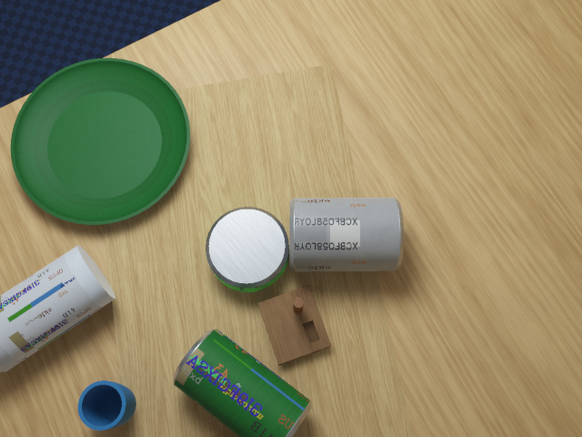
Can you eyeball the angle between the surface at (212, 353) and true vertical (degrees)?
68 deg
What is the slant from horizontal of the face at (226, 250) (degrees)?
0 deg
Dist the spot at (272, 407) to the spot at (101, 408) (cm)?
18.2 centimetres
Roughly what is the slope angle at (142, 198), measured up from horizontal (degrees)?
26 deg
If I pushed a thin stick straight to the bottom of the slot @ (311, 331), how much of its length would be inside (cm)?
0.8 centimetres
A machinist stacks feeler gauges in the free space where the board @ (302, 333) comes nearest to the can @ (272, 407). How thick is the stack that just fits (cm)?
1.4 centimetres
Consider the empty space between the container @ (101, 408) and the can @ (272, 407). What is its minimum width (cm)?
4.3 centimetres
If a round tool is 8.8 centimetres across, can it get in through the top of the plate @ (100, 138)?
Yep
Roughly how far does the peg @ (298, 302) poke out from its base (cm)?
5.0 centimetres
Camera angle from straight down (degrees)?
16 deg
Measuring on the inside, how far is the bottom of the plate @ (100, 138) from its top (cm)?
1.5 centimetres
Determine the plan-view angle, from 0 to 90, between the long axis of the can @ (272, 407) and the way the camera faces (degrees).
53 deg
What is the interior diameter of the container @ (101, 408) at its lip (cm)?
3.7 centimetres
